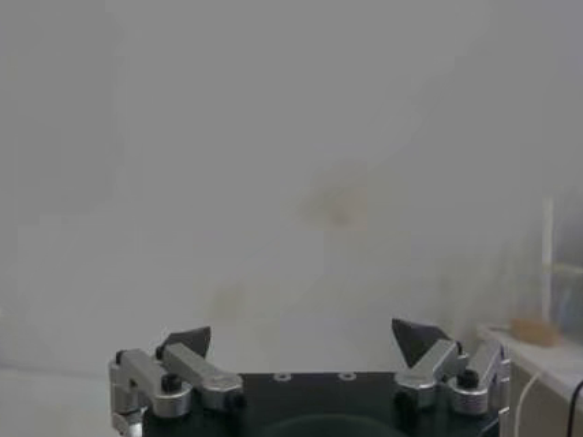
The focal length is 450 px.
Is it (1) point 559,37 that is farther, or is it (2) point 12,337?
(1) point 559,37

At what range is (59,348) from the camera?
2.258ft

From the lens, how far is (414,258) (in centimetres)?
75.1

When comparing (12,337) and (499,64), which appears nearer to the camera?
(12,337)

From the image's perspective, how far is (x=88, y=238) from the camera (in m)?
0.687

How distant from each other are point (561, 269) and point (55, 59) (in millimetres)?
821

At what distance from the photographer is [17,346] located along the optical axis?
2.230ft

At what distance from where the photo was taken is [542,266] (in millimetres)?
689

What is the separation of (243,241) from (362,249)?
0.637 feet

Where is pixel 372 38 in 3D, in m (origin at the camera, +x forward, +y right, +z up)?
(0.718, 0.127, 0.283)

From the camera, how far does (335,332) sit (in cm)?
74.3

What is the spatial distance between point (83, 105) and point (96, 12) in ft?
0.458

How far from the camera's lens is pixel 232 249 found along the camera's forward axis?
2.344 feet

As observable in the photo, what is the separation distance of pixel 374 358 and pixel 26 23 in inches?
29.76

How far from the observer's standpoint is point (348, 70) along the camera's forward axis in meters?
0.717

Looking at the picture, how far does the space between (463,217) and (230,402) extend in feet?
2.237

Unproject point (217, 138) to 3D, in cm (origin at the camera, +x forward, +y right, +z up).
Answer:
(70.0, -11.5, 12.4)

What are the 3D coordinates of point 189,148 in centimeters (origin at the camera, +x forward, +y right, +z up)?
(69.7, -15.9, 10.8)

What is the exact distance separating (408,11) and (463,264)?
42.0 cm

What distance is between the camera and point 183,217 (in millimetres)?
702
